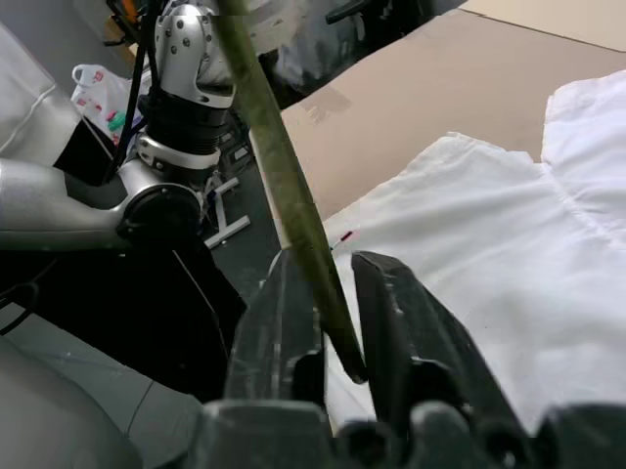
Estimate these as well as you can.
lens-to-point (570,166) distance: 304 millimeters
lens-to-point (496,337) distance: 245 millimeters
lens-to-point (492,399) distance: 61 millimeters
lens-to-point (358,237) distance: 367 millimeters
lens-to-point (455,297) distance: 279 millimeters
lens-to-point (31,144) distance: 556 millimeters
point (612,267) z distance from camera: 237 millimeters
point (612,267) → point (496,337) length: 83 millimeters
